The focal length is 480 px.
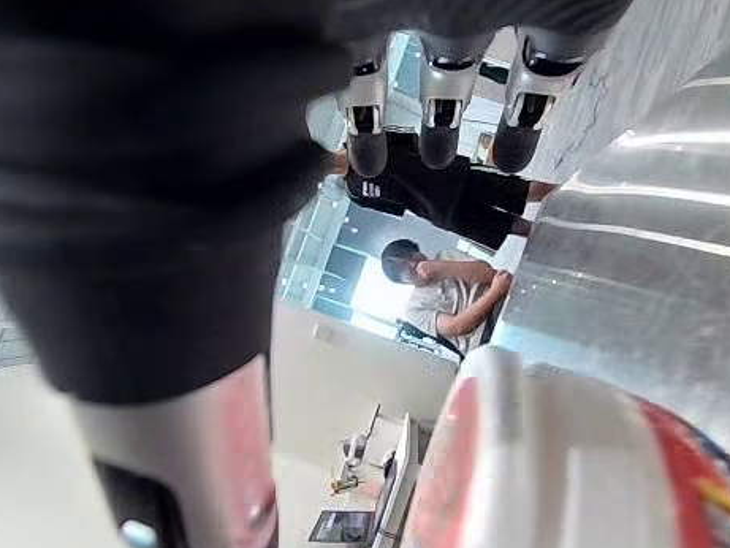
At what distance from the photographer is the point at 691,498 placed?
55 mm

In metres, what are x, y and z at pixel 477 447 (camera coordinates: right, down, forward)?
(0.014, 0.022, 0.063)

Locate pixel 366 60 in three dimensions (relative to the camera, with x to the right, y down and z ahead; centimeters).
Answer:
(0.0, -5.9, 13.2)

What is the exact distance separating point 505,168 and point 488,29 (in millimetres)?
114

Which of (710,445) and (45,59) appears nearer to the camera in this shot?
(45,59)

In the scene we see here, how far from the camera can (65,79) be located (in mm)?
44

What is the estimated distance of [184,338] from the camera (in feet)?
0.19

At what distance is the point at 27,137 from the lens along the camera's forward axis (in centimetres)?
4.6

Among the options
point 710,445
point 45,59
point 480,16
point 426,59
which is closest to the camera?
point 45,59

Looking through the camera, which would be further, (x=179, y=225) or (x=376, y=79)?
(x=376, y=79)

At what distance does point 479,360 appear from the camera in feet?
0.25

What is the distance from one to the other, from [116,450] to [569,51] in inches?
4.62

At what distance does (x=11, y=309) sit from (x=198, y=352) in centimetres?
2.1

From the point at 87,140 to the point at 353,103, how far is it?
13.2 cm

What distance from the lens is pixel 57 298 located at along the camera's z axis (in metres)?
0.05

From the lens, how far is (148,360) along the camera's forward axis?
0.189 feet

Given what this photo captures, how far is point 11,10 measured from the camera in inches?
1.59

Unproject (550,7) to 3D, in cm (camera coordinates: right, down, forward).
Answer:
(3.3, -4.7, 8.6)

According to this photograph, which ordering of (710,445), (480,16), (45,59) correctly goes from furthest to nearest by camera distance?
1. (480,16)
2. (710,445)
3. (45,59)

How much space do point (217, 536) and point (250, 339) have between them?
0.099 ft

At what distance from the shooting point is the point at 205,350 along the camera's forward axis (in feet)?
0.20

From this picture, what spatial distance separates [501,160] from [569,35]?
96 mm

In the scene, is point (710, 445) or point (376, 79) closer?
point (710, 445)
